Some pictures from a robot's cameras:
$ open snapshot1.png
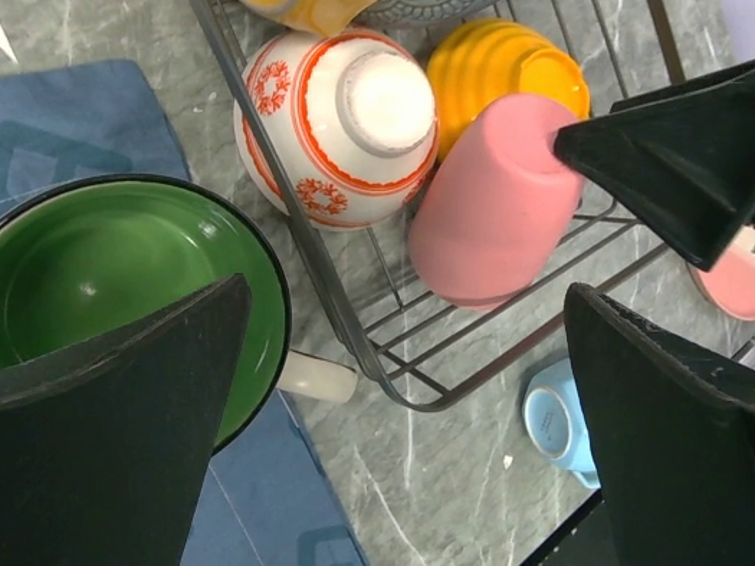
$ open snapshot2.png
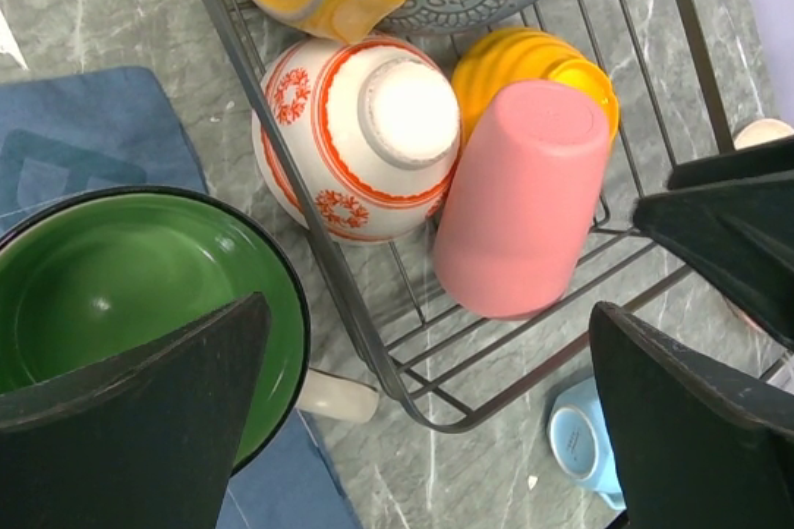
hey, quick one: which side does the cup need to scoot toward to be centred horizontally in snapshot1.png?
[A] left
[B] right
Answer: A
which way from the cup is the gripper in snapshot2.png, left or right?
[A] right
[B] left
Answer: B
